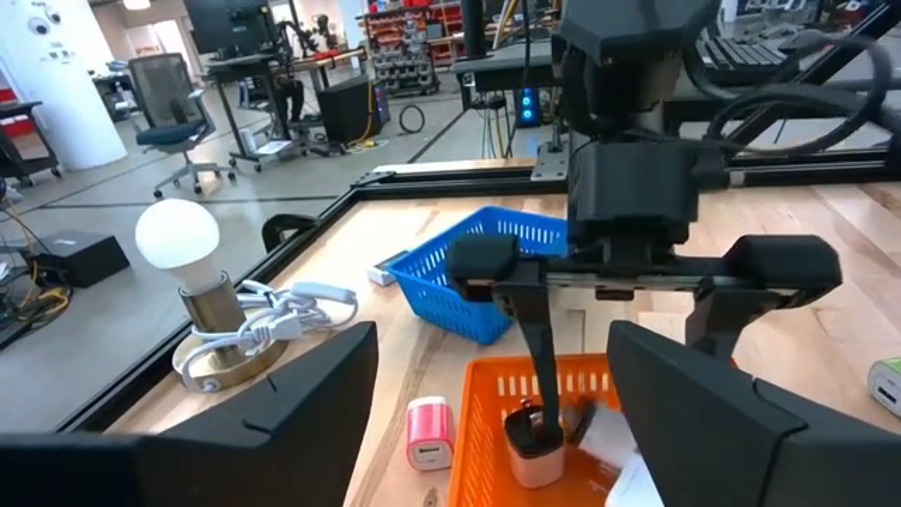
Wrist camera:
The direction from the orange tray located at 501,382 to the white bulb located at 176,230 in the image: down or up?
=> up
Given that the pink charger won't move, must the white bulb go left or right to reach it?
=> right
Which is it in the photo: is the white bulb to the left or to the right of the orange tray located at 501,382?
=> left
